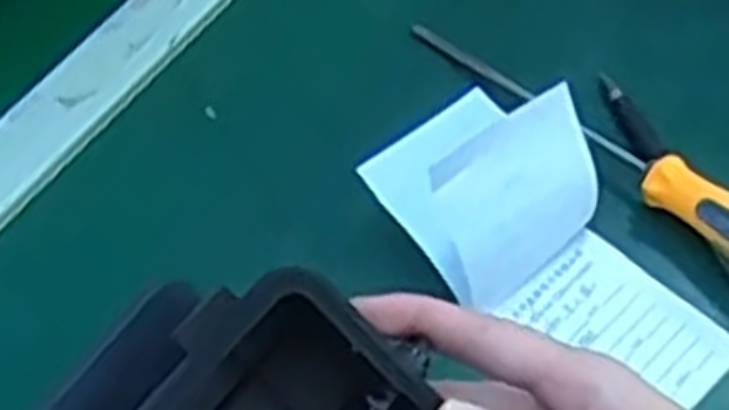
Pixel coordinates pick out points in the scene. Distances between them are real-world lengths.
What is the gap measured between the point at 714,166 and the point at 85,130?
0.285 metres

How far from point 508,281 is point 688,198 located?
8.2cm

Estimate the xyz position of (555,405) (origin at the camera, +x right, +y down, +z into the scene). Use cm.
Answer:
(5.9, 6.2, 37.9)

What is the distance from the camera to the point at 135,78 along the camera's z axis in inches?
23.12

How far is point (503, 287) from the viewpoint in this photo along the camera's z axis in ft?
1.588

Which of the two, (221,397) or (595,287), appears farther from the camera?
(595,287)

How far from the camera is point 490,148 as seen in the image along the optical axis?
0.453m

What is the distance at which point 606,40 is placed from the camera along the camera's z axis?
0.567 m

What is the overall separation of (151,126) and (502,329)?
25.3 cm

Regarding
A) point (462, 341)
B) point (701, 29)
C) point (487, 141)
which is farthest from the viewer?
point (701, 29)

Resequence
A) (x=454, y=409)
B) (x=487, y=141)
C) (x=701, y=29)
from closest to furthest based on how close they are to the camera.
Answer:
(x=454, y=409) → (x=487, y=141) → (x=701, y=29)

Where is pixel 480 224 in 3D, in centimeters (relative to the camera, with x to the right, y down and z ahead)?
(4.4, 0.8, 46.5)

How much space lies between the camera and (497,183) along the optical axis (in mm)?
461

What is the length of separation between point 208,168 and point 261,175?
2.6 cm

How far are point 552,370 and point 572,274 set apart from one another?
0.437 ft

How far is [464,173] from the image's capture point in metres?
0.453

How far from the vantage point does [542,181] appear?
0.472 metres

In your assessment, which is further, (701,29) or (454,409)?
(701,29)

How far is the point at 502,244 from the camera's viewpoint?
47.3cm

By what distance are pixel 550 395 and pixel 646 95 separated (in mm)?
205

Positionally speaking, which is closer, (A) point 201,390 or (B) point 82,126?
(A) point 201,390

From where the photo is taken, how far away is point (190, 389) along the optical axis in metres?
0.356

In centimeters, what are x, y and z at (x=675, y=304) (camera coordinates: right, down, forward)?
(12.6, 4.1, 49.5)
